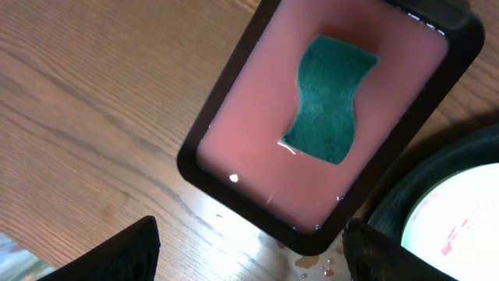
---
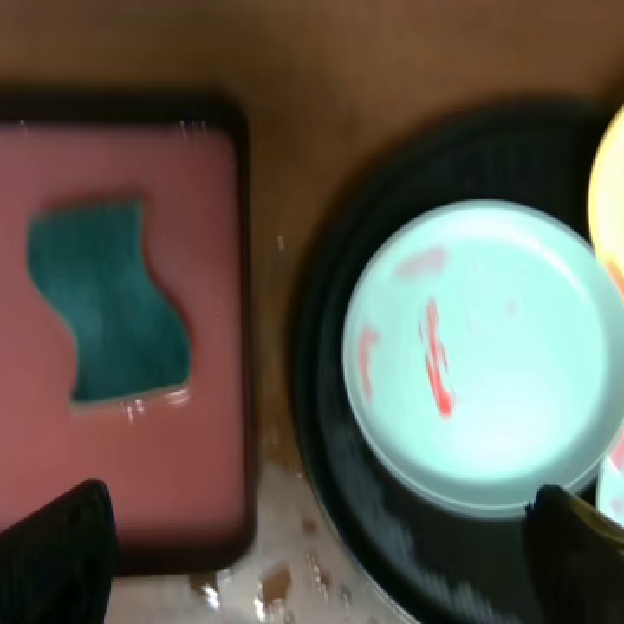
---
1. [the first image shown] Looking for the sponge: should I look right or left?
right
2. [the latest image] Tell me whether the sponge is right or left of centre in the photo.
left
